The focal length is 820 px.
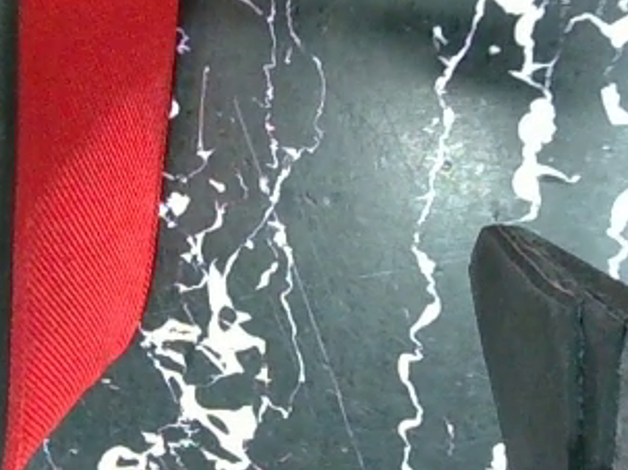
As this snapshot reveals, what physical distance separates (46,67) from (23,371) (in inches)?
2.86

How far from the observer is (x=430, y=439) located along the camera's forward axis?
267 millimetres

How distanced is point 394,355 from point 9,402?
11.7 cm

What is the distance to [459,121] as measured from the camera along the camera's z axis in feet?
0.721

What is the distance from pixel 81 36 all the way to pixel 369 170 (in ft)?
0.300

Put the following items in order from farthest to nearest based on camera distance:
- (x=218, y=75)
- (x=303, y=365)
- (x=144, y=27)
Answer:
(x=303, y=365), (x=218, y=75), (x=144, y=27)

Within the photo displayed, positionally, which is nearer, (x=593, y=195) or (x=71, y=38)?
(x=71, y=38)

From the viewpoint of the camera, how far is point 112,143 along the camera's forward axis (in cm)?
20.8

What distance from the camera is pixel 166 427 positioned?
0.968ft

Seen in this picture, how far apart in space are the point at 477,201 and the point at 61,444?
18.7cm

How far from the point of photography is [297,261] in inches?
9.91

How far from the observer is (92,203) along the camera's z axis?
205 mm

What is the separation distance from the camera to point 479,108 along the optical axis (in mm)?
217

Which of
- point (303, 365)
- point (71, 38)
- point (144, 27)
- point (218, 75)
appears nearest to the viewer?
point (71, 38)

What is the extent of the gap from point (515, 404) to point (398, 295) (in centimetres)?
11.7

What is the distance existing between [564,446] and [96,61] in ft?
0.433

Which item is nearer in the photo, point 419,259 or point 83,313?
point 83,313

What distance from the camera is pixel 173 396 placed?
288mm

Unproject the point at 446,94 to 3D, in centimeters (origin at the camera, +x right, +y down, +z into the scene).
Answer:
(3.5, -3.8, 21.7)

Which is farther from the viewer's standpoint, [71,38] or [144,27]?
[144,27]

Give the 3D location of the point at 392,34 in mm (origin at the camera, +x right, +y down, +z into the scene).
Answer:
(21, -54, 214)

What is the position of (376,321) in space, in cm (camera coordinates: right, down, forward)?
(1.9, 2.6, 25.3)

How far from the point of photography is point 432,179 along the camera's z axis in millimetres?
229
